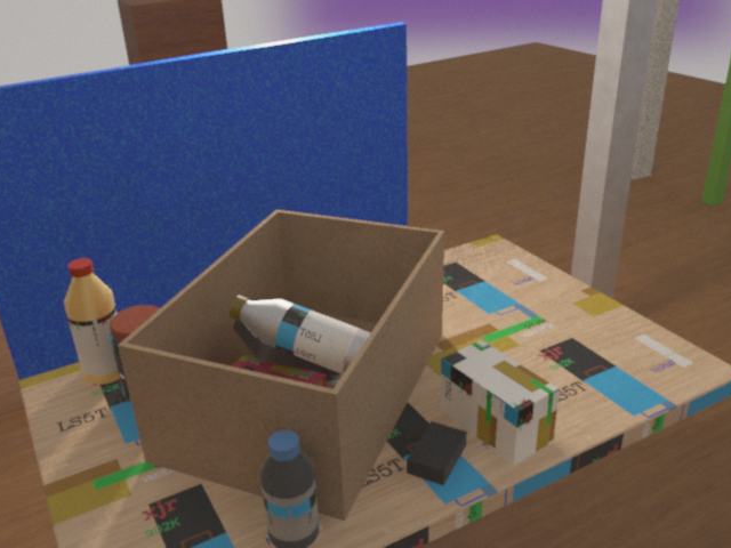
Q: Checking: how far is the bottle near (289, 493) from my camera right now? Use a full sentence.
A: The camera is separated from the bottle near (289, 493) by 70.9 centimetres.
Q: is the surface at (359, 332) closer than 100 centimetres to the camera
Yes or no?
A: Yes
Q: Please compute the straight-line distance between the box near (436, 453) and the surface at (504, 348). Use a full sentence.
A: The segment joining the box near (436, 453) and the surface at (504, 348) has a length of 26.6 centimetres.
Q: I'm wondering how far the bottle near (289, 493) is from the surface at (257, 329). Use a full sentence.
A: A string stretched from the surface at (257, 329) to the bottle near (289, 493) would measure 21.8 centimetres.
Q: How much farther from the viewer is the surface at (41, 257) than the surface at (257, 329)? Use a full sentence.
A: With the surface at (257, 329) set to zero depth, the surface at (41, 257) sits at 42.8 centimetres.
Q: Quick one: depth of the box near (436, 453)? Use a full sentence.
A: From the viewpoint of this photo, the box near (436, 453) is 83.7 centimetres away.
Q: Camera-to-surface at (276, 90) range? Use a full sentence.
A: The depth of the surface at (276, 90) is 138.9 centimetres.
